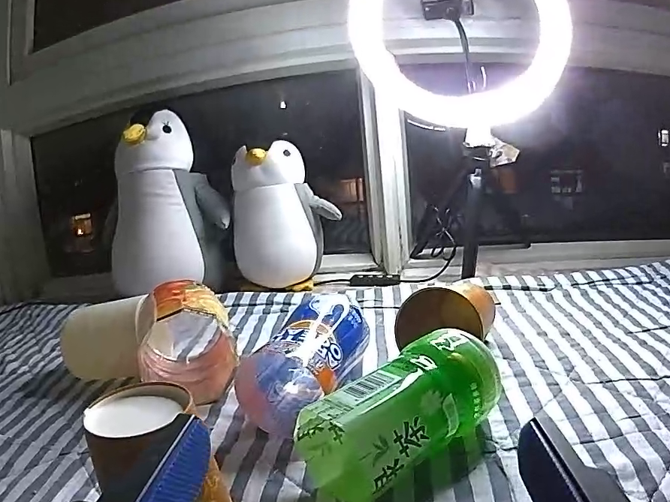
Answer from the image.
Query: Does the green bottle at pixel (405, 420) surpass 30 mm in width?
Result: Yep.
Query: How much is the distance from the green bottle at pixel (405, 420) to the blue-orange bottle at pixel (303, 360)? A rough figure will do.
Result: 82 mm.
